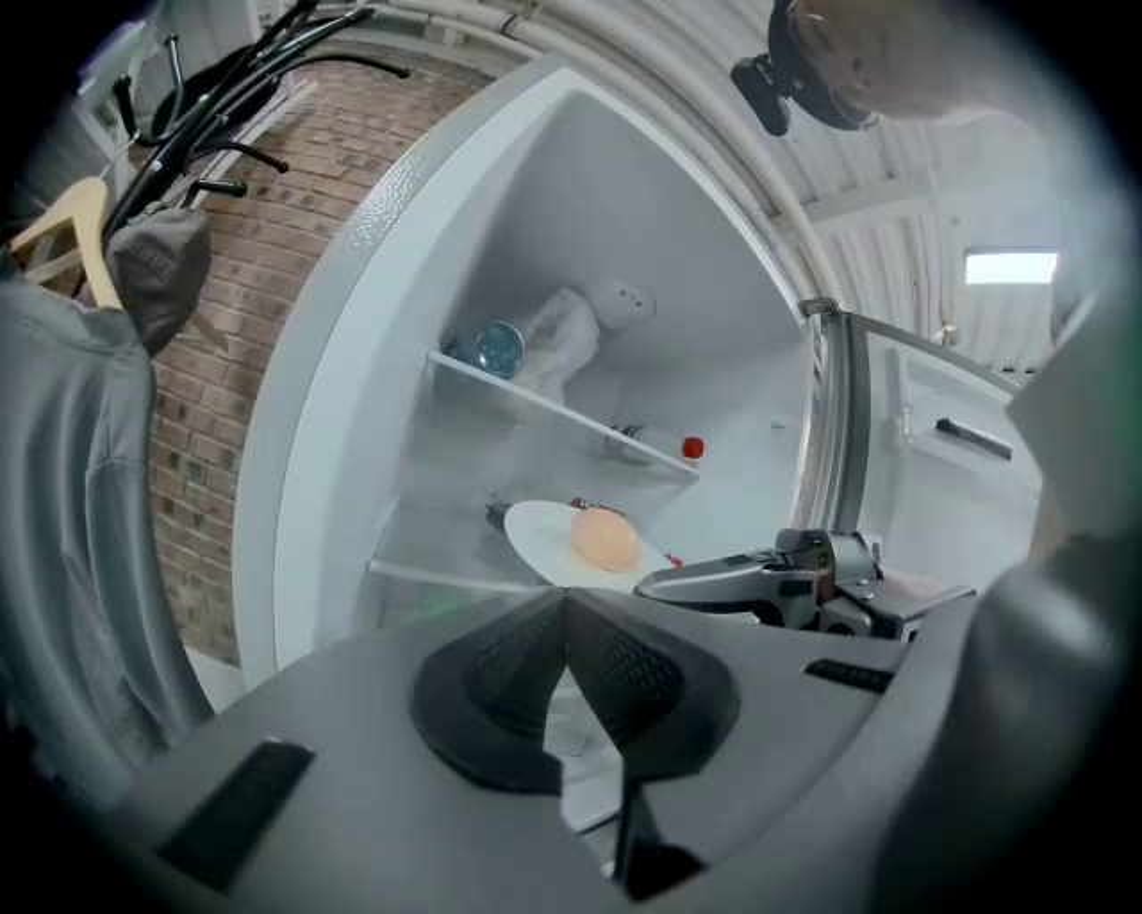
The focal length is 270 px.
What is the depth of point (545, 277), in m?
0.359
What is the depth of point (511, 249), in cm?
31.3
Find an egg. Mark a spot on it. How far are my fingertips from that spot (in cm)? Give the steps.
Where the fingertips would meet: at (585, 580), depth: about 11.0 cm
Egg: at (605, 538), depth: about 18.4 cm
Ahead = object depth - fingertip depth = 18.4 - 11.0 = 7.4 cm
Right of the fingertips: about 1.9 cm
Down from the fingertips: about 0.4 cm
Total distance = sqrt(ahead^2 + right^2 + down^2) = sqrt(7.4^2 + 1.9^2 + 0.4^2) = 7.7 cm
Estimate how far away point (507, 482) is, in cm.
55.0
